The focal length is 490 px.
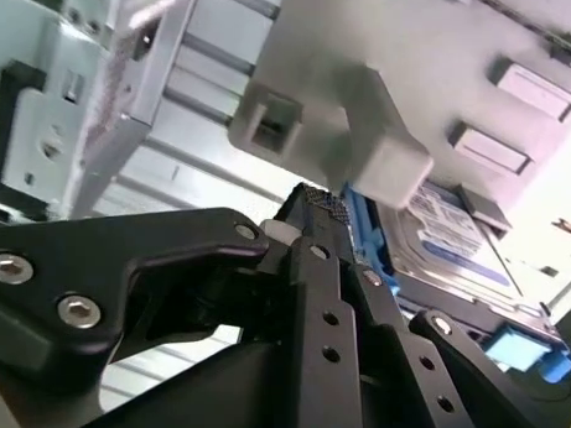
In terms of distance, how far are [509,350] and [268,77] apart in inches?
8.84

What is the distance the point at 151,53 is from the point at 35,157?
0.157 metres

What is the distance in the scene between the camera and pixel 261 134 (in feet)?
1.060

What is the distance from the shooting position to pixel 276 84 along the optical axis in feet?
1.116

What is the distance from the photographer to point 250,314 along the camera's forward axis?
111 mm

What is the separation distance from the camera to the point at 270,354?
0.286 feet

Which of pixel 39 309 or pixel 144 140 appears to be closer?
pixel 39 309

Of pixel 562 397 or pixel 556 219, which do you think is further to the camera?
pixel 562 397

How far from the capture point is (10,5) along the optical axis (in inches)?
6.88

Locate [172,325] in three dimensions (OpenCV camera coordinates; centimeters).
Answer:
(-2.4, 2.4, 10.3)

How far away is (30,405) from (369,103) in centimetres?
24.3

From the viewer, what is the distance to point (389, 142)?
209 mm

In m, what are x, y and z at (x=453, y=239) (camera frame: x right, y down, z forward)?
(0.099, 0.015, 0.289)

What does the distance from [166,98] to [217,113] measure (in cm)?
3.7

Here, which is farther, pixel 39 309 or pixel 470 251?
pixel 470 251

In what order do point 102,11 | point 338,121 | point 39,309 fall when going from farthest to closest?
point 338,121 > point 102,11 > point 39,309

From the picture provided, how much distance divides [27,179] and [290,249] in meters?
0.127

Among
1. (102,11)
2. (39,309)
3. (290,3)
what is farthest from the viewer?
(290,3)

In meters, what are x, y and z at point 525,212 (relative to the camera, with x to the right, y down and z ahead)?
(0.190, -0.001, 0.390)

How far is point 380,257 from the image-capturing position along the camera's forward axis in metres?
0.239

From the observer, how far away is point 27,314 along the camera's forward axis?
2.56 inches

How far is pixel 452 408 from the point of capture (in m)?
0.082

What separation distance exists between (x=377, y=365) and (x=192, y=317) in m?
0.040
